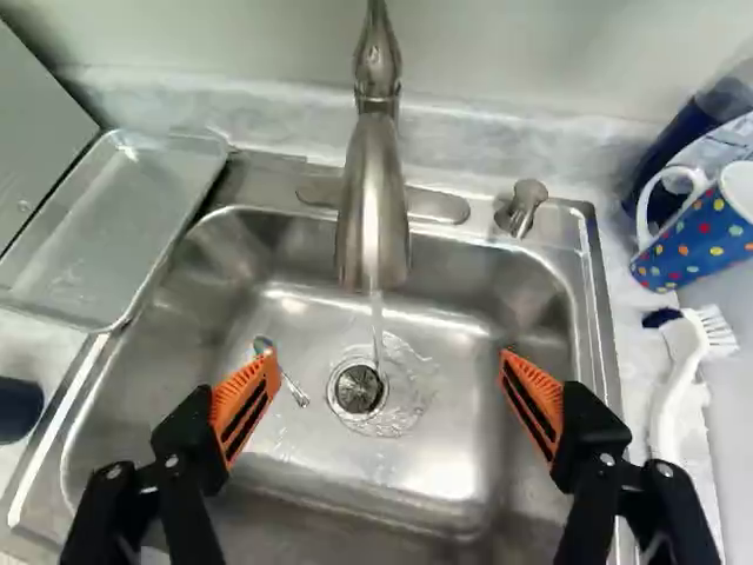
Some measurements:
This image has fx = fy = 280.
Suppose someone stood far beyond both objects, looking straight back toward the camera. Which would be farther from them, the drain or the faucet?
The faucet.
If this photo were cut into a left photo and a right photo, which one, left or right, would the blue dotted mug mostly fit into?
Right.
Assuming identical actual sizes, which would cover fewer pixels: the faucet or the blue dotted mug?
The blue dotted mug.
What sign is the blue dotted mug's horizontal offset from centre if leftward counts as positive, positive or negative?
Negative.
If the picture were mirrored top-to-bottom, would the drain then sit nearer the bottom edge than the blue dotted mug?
No.
